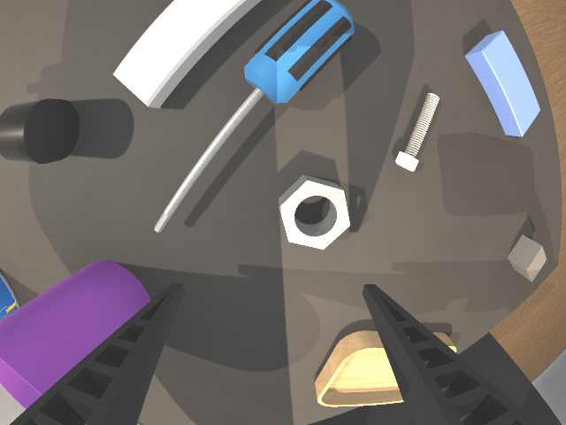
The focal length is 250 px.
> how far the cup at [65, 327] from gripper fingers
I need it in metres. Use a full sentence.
The gap between the jaw tips and the cup at [65, 327] is about 0.085 m.
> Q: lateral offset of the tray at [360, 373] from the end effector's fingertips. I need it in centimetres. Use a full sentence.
The side offset from the fingertips to the tray at [360, 373] works out to 5.8 cm right.
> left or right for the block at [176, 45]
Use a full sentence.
The block at [176, 45] lies to the gripper's left.
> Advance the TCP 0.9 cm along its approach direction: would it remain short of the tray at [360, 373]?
Yes.
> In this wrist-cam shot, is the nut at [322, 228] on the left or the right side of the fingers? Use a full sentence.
To line up with the nut at [322, 228], the gripper must shift right.
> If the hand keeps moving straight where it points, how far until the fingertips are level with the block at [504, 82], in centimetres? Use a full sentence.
The forward offset of the block at [504, 82] from the gripper's fingertips along the gripper's pointing direction is 1.1 cm.
